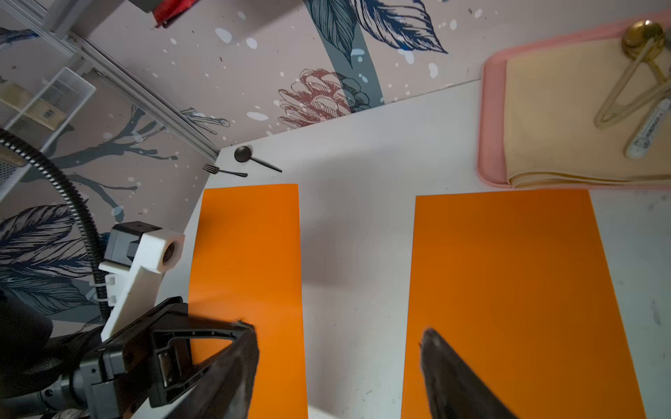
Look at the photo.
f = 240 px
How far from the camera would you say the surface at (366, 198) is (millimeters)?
444 millimeters
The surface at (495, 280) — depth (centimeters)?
29.9 centimeters
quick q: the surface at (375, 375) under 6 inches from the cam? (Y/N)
N
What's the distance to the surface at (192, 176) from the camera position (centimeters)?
80.1 centimeters
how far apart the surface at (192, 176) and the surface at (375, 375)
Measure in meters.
0.792 meters
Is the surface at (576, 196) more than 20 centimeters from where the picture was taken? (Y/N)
Y
